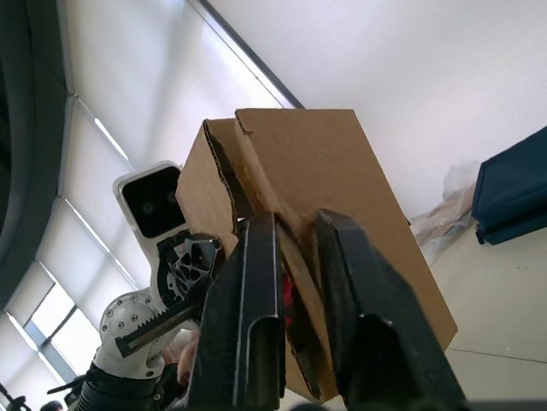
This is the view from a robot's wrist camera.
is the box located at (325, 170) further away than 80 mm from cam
yes

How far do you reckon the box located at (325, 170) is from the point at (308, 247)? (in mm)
35 mm

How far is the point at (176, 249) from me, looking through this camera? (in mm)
201 mm

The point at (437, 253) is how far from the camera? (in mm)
562 mm

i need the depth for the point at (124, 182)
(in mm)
215 mm

